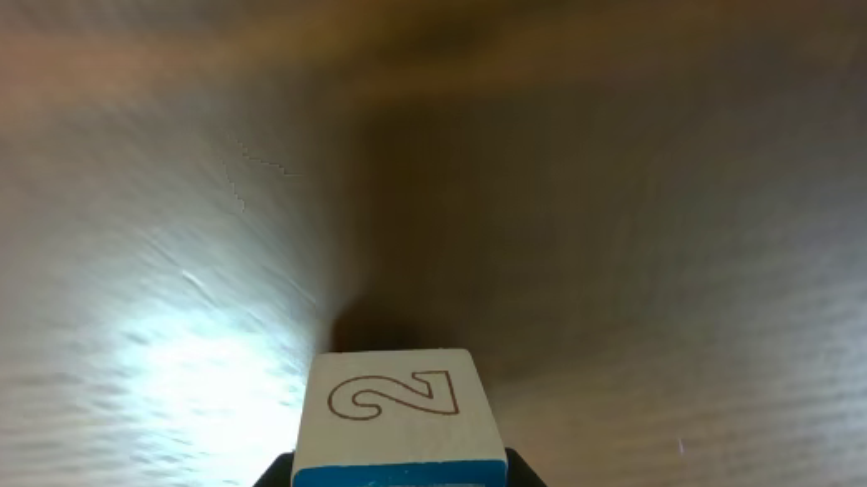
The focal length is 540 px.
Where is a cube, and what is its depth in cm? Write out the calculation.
Pixel: (401, 454)
Endpoints: (293, 473), (505, 473)
Size in the image = 505 − 293 = 212 px
True size ≈ 2.9 cm
Distance from the camera = focal length × true size ÷ size in the image = 540 × 2.9 ÷ 212 = 7.4 cm
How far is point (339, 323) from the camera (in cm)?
10.6
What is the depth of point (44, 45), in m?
0.086
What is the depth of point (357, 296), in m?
0.104
